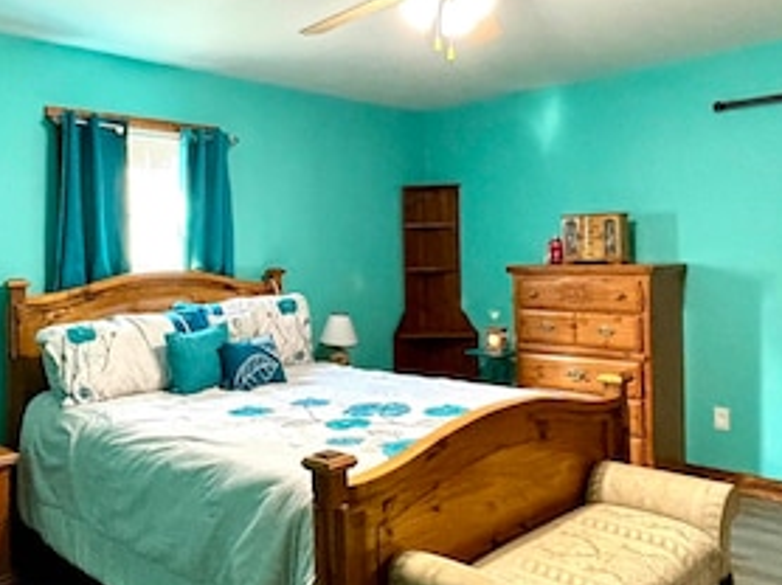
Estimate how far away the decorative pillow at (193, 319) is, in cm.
352.0
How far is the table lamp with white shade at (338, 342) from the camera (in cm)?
434.4
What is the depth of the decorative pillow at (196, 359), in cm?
328.3
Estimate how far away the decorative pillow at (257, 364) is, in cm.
334.8
